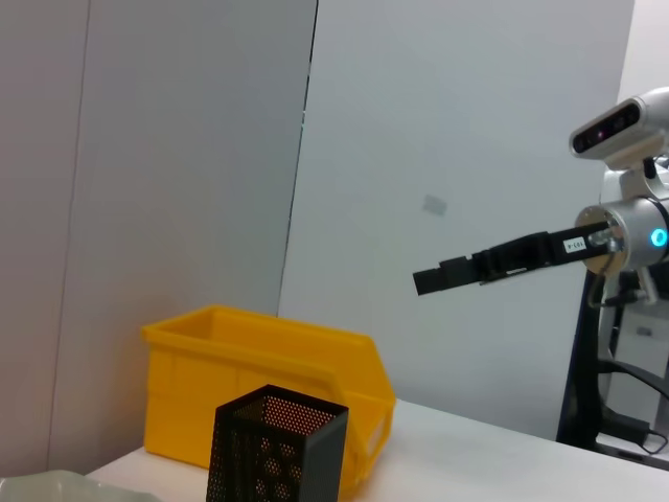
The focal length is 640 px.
Between the surface at x=444, y=129 and the surface at x=89, y=314, the one that lies farther from the camera is the surface at x=444, y=129.
The camera sees the surface at x=264, y=197 at a depth of 82.2 cm.
The Euclidean distance from the surface at x=89, y=314 to the surface at x=210, y=349 measures 11.4 cm.
From where the picture was taken, the surface at x=212, y=208 is about 71.4 cm away.
The camera is separated from the surface at x=210, y=349 by 54.7 cm.
Relative to the camera, the surface at x=328, y=112 sits at a depth of 87.0 cm.
The depth of the surface at x=537, y=40 is 79.8 cm.
The distance from the surface at x=328, y=112 to the surface at x=537, y=40 is 27.9 cm.
